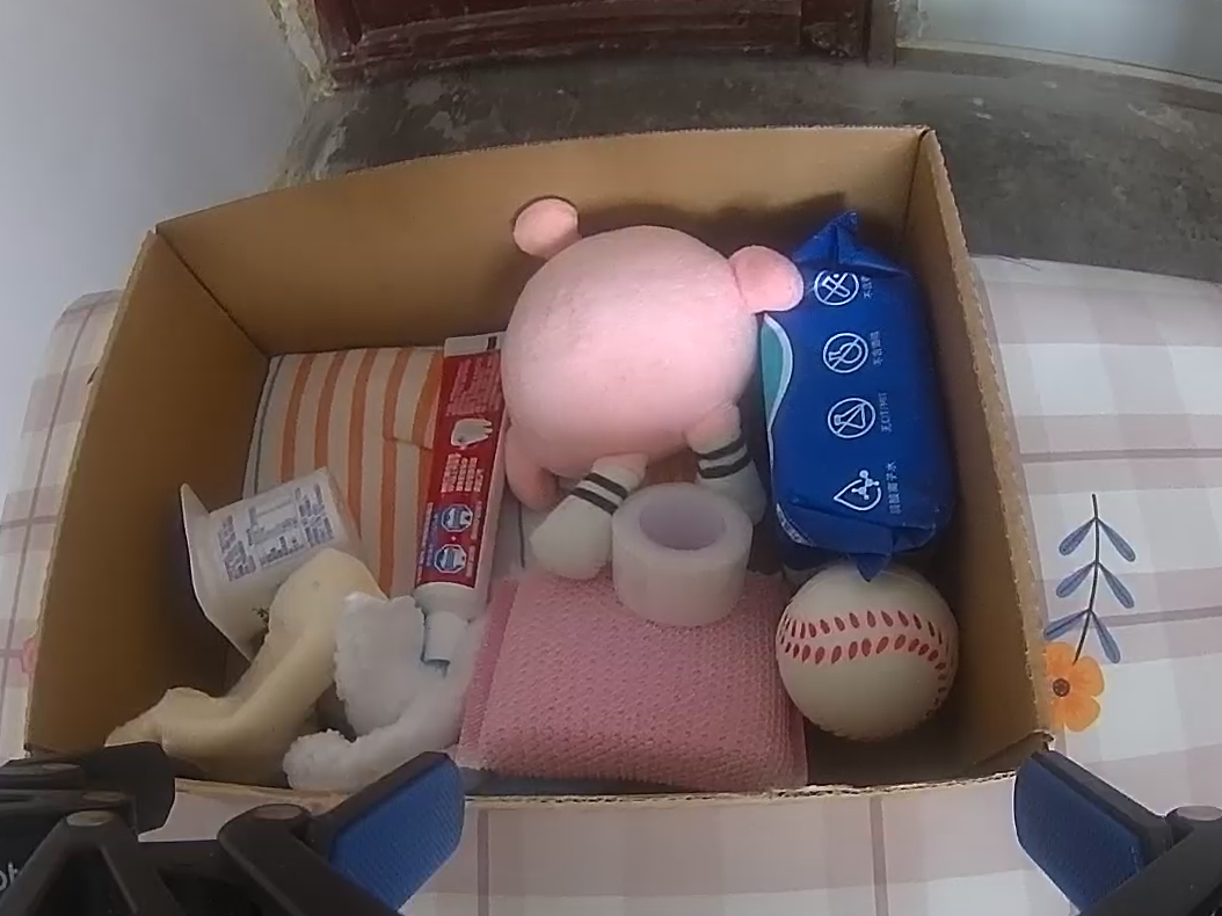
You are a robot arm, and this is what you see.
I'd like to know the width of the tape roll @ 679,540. About 0.043 metres across.
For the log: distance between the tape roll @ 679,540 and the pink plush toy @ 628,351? Around 0.064 metres.
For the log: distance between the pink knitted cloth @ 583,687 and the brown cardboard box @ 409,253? That's roughly 0.186 metres.
